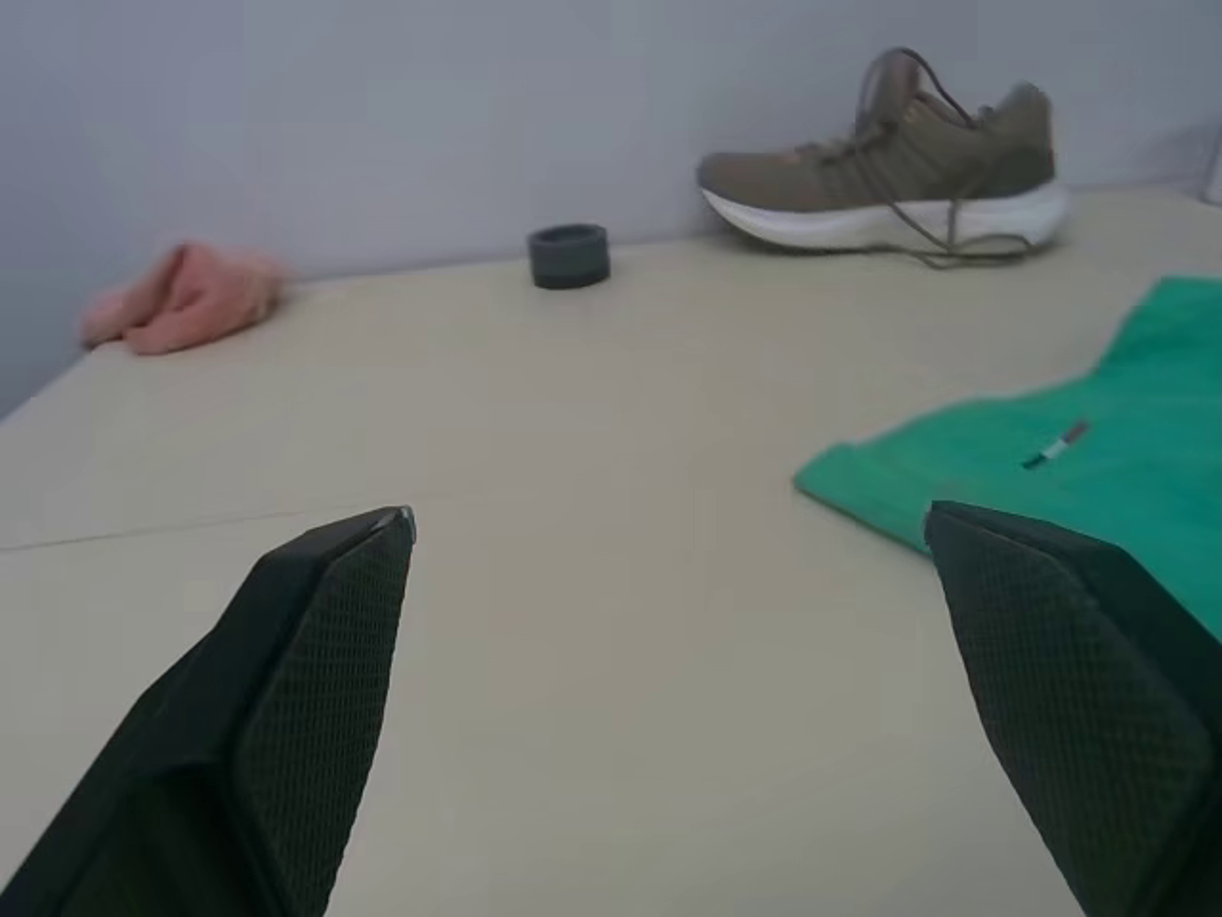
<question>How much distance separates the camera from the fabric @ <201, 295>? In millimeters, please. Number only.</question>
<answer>568</answer>
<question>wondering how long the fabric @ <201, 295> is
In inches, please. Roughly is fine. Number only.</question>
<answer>6</answer>
